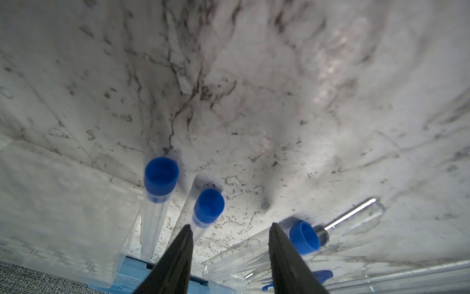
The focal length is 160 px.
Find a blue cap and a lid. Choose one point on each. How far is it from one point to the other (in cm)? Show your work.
Blue cap: pixel (302, 235), depth ≈ 9.7 cm
Lid: pixel (162, 170), depth ≈ 7.8 cm
Offset in the image plane ≈ 8.4 cm
Depth offset = 9.7 - 7.8 = 1.9 cm
Distance = sqrt(offset in the image plane^2 + depth offset^2) = sqrt(8.4^2 + 1.9^2) = 8.6 cm
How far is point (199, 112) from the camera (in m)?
0.064
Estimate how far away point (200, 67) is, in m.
0.053
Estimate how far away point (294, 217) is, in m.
0.104
